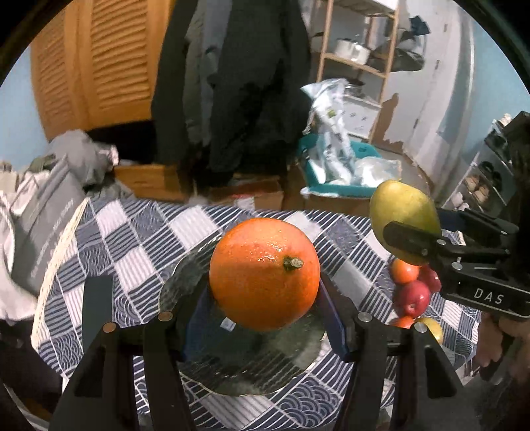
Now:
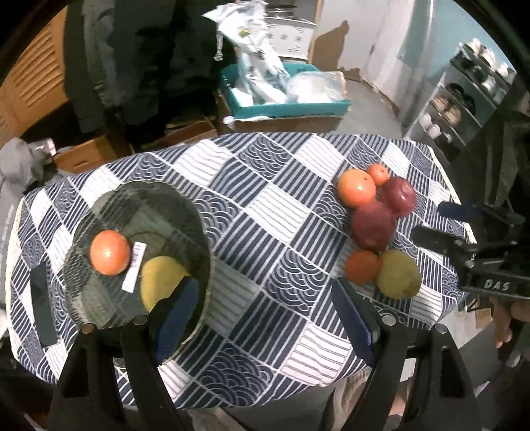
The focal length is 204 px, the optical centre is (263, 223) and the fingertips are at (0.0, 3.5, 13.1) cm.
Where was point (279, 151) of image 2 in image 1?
[354, 233]
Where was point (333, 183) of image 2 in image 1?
[388, 264]
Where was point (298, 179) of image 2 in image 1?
[365, 257]
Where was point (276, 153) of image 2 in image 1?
[352, 234]
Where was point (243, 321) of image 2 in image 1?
[325, 361]
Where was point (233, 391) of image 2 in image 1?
[305, 415]
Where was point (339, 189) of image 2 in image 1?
[392, 269]
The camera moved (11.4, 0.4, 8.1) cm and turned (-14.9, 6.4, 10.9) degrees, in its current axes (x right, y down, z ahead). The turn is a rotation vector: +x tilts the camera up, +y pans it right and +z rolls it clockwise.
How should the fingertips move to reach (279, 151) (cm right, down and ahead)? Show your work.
In image 1: (354, 233)
Lens distortion: too large to triangulate
Depth ≈ 33.7 cm
Right of the camera ≈ 2.7 cm
Down from the camera ≈ -12.5 cm
Offset = (right, down, depth) - fingertips = (2.7, -12.5, 33.7) - (0.0, 3.5, 13.1) = (2.7, -16.0, 20.6) cm
Between the fingers? no
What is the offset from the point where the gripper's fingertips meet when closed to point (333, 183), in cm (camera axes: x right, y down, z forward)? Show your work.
In image 1: (388, 264)
Lens distortion: too large to triangulate
Depth ≈ 33.9 cm
Right of the camera ≈ 12.2 cm
Down from the camera ≈ -7.1 cm
Offset = (right, down, depth) - fingertips = (12.2, -7.1, 33.9) - (0.0, 3.5, 13.1) = (12.2, -10.6, 20.8) cm
Between the fingers? no
